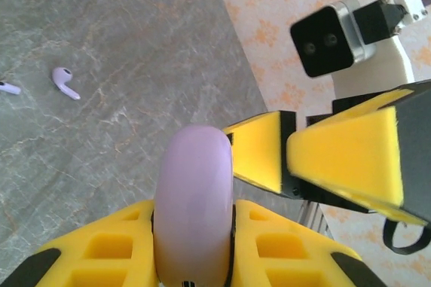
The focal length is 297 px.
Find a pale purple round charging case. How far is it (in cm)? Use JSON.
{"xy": [195, 175], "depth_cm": 7.1}
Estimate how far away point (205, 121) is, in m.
0.419
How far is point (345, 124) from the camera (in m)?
0.110
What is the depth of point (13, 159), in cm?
21.7
